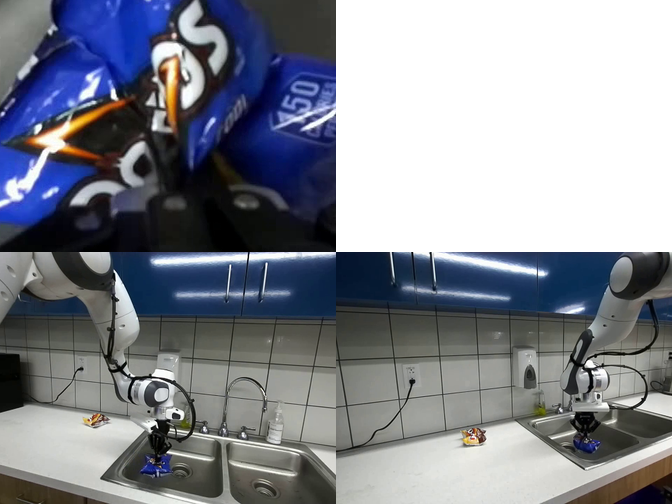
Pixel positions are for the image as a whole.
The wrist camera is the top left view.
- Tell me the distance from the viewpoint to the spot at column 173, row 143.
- About 150 millimeters.
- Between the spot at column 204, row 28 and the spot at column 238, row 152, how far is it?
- About 33 millimeters.
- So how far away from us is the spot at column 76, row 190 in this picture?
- About 152 millimeters.
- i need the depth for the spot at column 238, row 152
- About 164 millimeters.
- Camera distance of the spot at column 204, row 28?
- About 151 millimeters.
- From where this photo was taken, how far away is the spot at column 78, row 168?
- About 152 millimeters.
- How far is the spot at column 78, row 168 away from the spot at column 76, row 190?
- About 5 millimeters.
